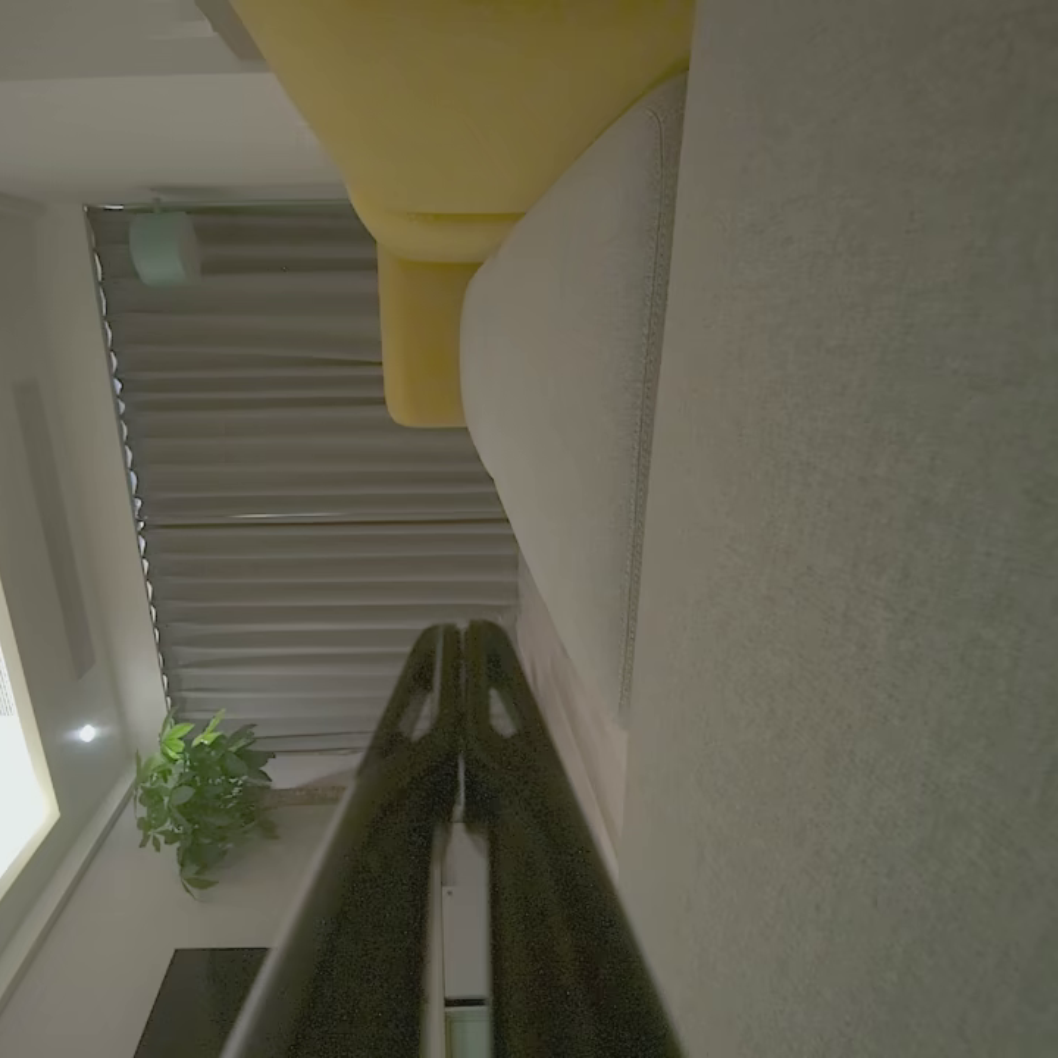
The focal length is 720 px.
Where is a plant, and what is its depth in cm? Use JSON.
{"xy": [202, 781], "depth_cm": 344.7}
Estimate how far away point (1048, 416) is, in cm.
13.8
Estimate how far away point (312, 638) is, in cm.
414.3
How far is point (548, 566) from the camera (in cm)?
81.4
